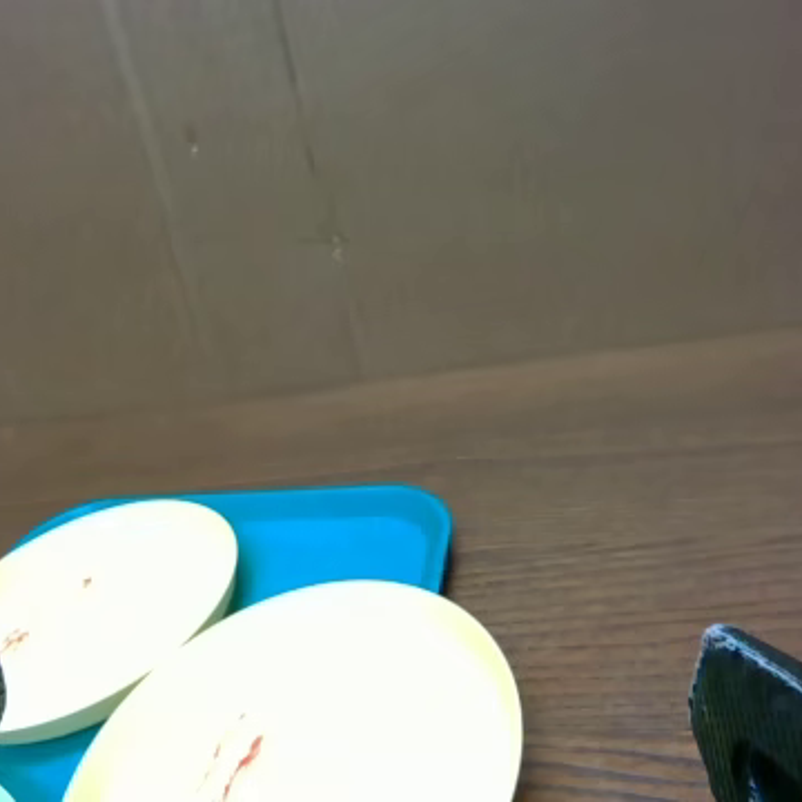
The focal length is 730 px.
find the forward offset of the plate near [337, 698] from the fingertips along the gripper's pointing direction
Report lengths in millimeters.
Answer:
167
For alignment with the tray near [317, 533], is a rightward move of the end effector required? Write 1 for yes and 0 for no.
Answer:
0
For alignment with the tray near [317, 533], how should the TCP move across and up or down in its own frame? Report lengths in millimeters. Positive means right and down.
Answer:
(-18, 193)
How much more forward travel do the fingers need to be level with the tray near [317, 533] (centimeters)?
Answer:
30
